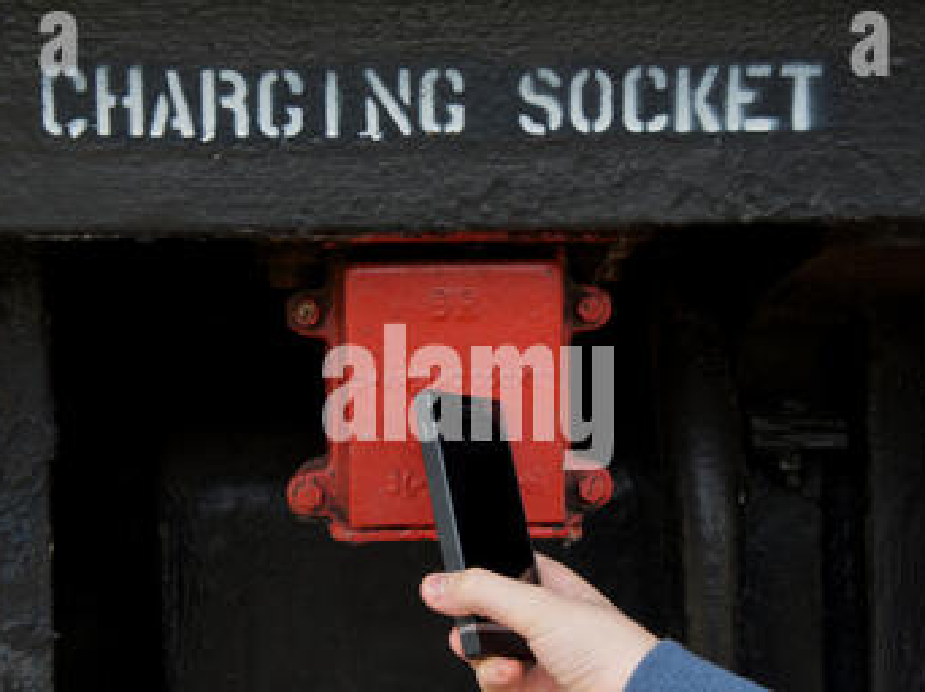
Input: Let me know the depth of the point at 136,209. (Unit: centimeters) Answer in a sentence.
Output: From where the picture was taken, the point at 136,209 is about 70.4 cm away.
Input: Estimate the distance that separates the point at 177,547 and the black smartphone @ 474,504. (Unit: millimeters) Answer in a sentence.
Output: Taking depth into account, the point at 177,547 and the black smartphone @ 474,504 are 286 mm apart.
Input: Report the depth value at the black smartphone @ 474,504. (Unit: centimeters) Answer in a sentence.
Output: Seen from the camera, the black smartphone @ 474,504 lies at a depth of 73.0 cm.
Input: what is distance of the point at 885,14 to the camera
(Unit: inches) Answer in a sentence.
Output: The z-distance from the camera to the point at 885,14 is 27.5 in.
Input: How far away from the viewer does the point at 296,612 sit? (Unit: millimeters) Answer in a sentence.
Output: The range from the camera to the point at 296,612 is 957 mm.
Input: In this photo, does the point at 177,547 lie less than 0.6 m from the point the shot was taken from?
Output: Nope
